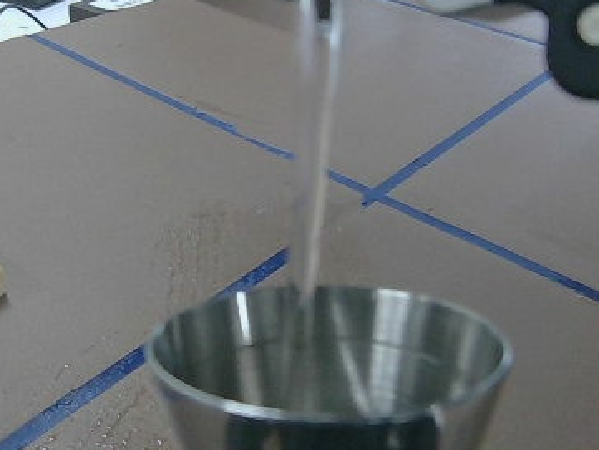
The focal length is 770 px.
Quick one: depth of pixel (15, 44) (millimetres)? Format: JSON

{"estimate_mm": 703}

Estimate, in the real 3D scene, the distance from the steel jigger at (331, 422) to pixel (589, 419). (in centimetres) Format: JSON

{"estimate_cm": 33.2}

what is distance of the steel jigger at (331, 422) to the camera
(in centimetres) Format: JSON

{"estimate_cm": 9.0}

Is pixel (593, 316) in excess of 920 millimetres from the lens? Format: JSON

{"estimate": false}

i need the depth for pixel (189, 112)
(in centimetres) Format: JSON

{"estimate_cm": 62.3}

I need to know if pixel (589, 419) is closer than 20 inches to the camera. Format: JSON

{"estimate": true}

